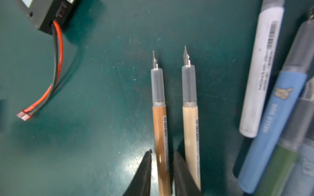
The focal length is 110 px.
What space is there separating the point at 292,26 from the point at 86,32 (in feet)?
0.619

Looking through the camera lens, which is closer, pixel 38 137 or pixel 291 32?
pixel 291 32

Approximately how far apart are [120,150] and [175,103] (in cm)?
7.6

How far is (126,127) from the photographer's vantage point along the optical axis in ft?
0.375

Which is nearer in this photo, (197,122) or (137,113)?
(197,122)

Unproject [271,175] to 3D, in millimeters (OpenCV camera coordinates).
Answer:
(71, 50, 73)

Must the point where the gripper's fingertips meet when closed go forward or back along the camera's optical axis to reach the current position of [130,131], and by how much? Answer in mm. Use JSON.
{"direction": "forward", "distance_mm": 19}

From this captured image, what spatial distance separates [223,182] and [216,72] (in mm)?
82

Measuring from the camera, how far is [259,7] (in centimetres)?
8.1

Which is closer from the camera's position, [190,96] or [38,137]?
[190,96]

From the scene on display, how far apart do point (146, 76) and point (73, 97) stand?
10.1 centimetres

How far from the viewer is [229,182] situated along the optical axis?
8.6cm

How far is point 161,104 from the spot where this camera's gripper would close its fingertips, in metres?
0.042

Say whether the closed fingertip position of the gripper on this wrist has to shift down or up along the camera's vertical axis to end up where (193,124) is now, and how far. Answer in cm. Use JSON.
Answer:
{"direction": "up", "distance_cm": 2.9}

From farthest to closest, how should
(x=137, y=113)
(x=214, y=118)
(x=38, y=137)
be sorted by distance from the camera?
(x=38, y=137) → (x=137, y=113) → (x=214, y=118)

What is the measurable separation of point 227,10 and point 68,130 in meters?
0.207

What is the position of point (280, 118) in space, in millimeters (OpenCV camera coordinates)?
(75, 15, 70)

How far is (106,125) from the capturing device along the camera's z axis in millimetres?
122

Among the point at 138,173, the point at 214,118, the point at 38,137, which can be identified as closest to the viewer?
the point at 138,173

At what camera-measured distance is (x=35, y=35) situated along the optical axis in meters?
0.159

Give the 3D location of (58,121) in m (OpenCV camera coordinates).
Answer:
(-0.137, 0.033, 0.144)

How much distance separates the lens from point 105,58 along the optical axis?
12.2cm

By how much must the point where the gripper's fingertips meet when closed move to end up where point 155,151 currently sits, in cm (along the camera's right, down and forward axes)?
(-0.5, -0.3, 0.2)

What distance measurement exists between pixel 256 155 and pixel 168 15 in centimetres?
12.5

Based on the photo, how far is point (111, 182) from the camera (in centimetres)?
12.0

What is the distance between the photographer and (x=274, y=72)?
0.256 feet

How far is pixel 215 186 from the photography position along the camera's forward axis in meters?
0.089
